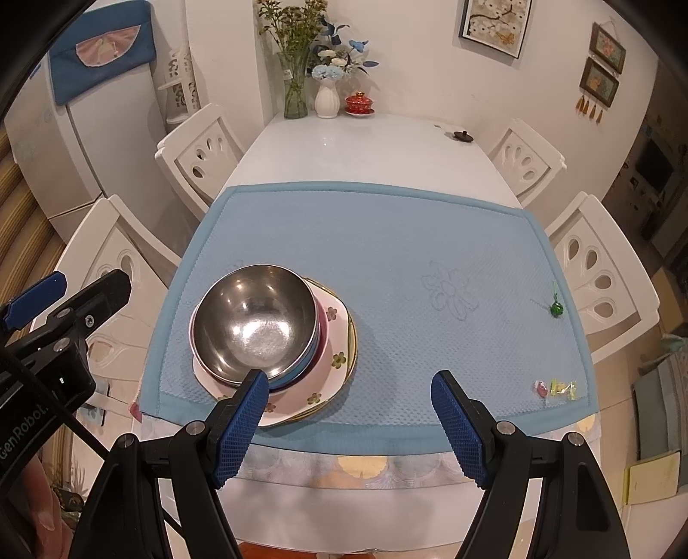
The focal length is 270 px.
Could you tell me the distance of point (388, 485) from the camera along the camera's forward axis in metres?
0.24

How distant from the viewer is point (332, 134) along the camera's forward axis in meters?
0.68

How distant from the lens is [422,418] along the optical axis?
27.9 cm

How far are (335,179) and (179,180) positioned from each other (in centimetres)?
35.2

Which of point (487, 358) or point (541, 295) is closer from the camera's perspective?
point (487, 358)

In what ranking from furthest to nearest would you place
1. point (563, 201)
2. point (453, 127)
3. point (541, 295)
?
point (453, 127) > point (563, 201) > point (541, 295)

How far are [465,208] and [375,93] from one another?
0.65 meters

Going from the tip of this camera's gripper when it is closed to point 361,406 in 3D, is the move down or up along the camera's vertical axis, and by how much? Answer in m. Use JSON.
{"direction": "down", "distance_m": 0.079}

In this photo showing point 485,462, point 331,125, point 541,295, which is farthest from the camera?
point 331,125

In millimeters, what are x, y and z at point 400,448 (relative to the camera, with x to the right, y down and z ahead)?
(61, 160, 261)

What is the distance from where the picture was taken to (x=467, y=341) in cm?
33.3

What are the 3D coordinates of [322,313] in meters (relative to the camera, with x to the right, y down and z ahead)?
(-0.022, 0.008, 0.246)

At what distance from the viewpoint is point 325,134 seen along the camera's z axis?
67.0cm

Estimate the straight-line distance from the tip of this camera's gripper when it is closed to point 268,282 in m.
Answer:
0.14

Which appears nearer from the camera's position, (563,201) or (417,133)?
(563,201)

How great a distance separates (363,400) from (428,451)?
98 millimetres

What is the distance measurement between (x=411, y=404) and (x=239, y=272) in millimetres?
235

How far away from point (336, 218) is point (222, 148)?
494mm

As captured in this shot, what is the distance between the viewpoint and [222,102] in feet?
2.03

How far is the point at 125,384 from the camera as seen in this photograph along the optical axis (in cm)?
31.6

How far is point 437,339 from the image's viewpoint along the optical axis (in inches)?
13.20

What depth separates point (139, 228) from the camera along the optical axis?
0.38 metres

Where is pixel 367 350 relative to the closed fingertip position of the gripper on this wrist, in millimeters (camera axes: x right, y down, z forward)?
(26, 20, 196)

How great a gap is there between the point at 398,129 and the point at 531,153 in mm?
444

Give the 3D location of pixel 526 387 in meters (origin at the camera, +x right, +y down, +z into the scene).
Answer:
(0.253, 0.116, 0.295)

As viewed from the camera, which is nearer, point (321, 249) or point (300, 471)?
point (300, 471)

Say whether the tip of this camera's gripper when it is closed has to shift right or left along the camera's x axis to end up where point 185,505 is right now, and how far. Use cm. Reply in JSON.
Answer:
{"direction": "left", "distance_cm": 4.2}
